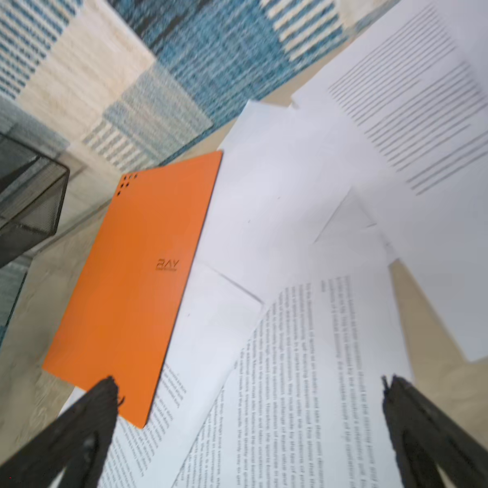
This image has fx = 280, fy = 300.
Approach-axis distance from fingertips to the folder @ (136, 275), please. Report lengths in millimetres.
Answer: 246 millimetres
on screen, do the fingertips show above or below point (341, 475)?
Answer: above
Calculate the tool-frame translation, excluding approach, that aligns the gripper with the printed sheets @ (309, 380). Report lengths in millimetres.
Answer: right by 42 millimetres / down by 84 millimetres
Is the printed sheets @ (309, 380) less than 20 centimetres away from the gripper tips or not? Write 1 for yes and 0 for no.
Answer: 1
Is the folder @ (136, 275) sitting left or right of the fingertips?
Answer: left
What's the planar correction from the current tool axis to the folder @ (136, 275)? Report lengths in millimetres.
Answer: left by 149 millimetres / down by 114 millimetres
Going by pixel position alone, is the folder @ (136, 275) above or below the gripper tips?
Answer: above
